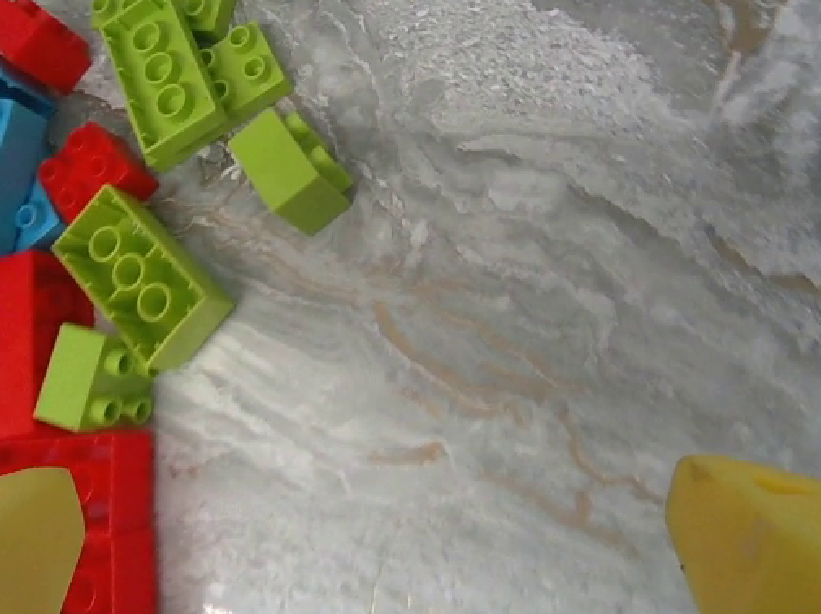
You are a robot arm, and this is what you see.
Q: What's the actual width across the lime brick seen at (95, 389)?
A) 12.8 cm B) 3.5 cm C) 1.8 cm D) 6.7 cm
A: B) 3.5 cm
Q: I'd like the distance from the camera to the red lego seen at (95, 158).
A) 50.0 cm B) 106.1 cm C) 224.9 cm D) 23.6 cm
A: D) 23.6 cm
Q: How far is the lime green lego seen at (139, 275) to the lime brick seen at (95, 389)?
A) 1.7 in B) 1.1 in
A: A) 1.7 in
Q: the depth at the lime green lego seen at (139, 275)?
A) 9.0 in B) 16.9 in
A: A) 9.0 in
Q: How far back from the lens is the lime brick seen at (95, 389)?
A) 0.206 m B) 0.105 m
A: A) 0.206 m
